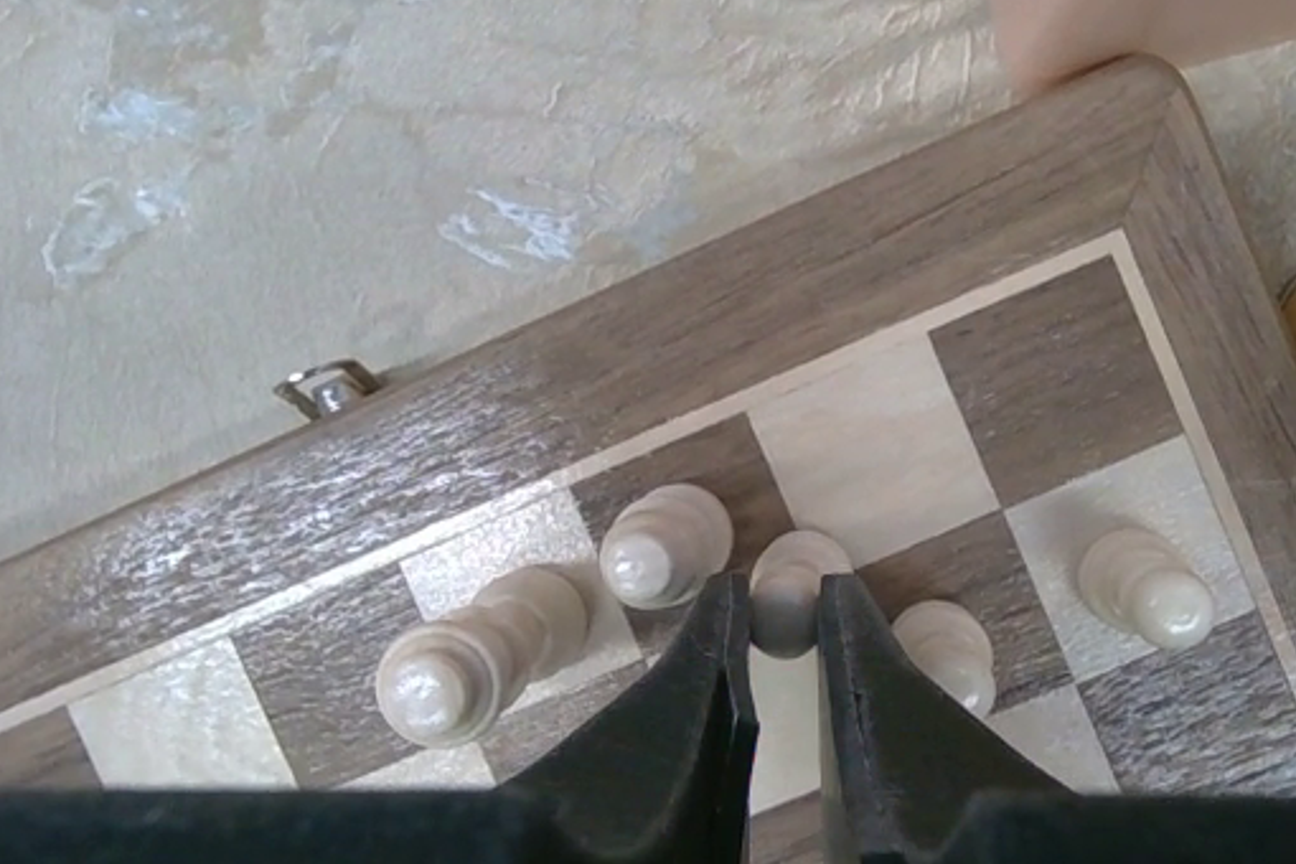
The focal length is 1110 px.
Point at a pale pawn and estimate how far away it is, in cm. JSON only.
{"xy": [458, 664], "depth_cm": 12.9}
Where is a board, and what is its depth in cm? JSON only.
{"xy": [961, 372], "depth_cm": 17.1}
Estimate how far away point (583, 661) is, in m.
0.176
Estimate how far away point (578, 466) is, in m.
0.174
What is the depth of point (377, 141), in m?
0.196
